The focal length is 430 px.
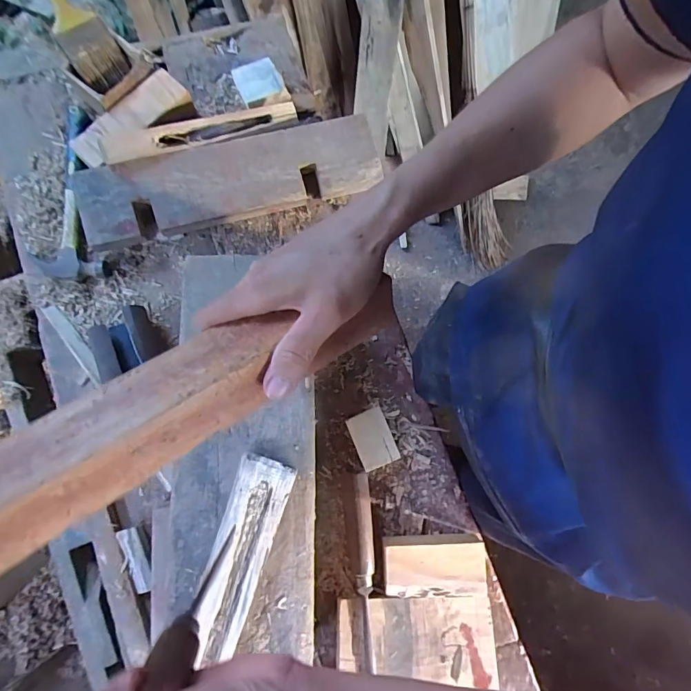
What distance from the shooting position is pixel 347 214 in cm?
26.5

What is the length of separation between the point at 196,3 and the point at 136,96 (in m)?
0.716

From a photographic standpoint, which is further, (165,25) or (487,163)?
(165,25)

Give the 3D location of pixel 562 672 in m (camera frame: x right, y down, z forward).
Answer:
(0.562, 0.848, 1.111)

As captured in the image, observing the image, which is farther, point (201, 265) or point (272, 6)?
point (272, 6)

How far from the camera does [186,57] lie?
0.693 m

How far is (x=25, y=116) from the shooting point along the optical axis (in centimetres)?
65.6

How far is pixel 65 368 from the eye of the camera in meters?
0.596

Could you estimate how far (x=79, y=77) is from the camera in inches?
23.89

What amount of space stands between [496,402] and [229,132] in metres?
0.556

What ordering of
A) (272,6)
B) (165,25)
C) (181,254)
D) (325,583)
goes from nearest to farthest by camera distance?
1. (325,583)
2. (181,254)
3. (272,6)
4. (165,25)

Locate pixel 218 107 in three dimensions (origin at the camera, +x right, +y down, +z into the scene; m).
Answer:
(-0.200, -0.375, 0.674)

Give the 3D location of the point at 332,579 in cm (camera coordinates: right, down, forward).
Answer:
(-1.8, 31.0, 56.8)

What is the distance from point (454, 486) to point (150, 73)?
743mm

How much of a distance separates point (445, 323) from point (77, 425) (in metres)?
0.332

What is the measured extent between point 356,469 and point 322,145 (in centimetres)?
47.1

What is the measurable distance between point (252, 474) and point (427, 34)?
3.511 feet

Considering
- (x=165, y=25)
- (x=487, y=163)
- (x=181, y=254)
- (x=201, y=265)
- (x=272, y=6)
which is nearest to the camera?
(x=487, y=163)

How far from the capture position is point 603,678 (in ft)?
3.617

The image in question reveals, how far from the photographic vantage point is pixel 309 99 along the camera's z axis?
0.675 meters

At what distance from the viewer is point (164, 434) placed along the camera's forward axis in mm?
234

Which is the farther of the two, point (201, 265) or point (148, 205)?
point (148, 205)

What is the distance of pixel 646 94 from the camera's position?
11.64 inches
